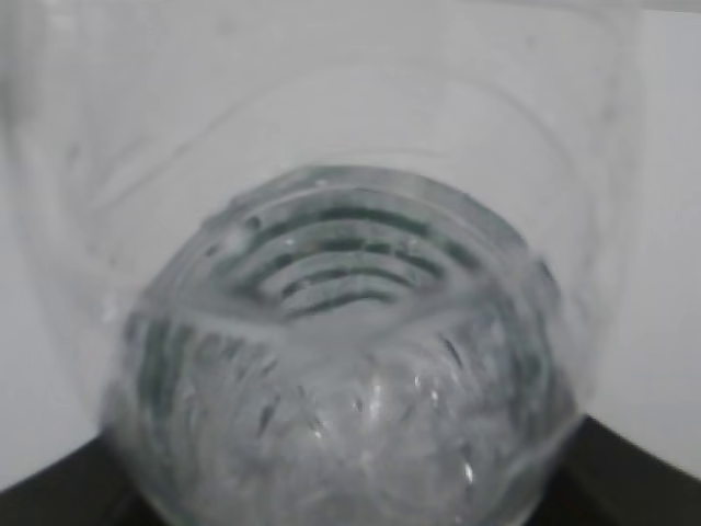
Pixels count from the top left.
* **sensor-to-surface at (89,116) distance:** 27.1cm
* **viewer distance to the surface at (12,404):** 16.3cm
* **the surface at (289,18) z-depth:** 34.1cm
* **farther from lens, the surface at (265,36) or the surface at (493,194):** The surface at (265,36)
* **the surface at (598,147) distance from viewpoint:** 24.2cm
